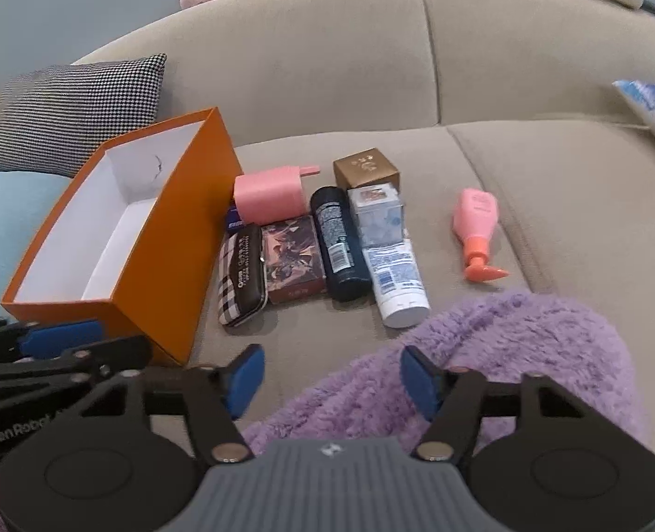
Point column 111, row 83 has a depth from the camera of 0.457 m.
Judging by eye, point column 40, row 214 is 0.425 m from the camera.
Point column 586, row 137 is at a depth of 0.458 m.
Comparing point column 566, row 208 with point column 423, row 336, the object at greater depth is point column 566, row 208.
The distance between the lens and point column 300, row 134 is 0.587 m.
From the lens, point column 334, row 156 is about 0.502 m away.
Point column 566, row 208 lies at a distance from point column 334, row 156 of about 0.336 m.
